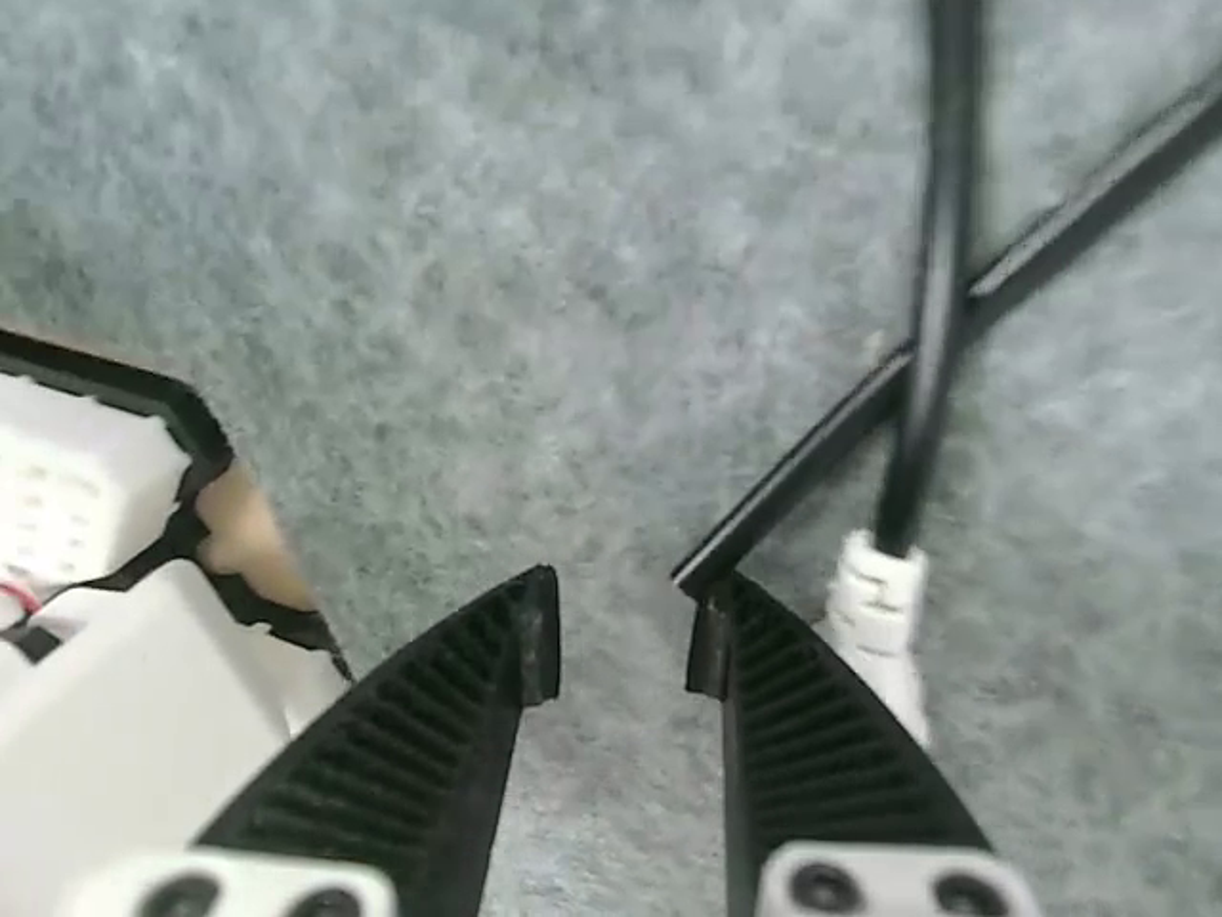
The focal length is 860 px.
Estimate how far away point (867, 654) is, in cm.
11.4
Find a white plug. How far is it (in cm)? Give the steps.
Pixel: (875, 600)
Edge pixels: (833, 638), (913, 637)
Apparent size = sqrt((913 - 833)^2 + (638 - 637)^2) = 80 px
True size ≈ 1.0 cm
Depth = focal length * true size / apparent size = 860 * 1.0 / 80 = 10.8 cm
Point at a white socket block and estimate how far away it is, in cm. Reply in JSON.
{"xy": [90, 472], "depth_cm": 14.3}
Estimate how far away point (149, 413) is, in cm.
14.9
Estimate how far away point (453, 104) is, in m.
0.105
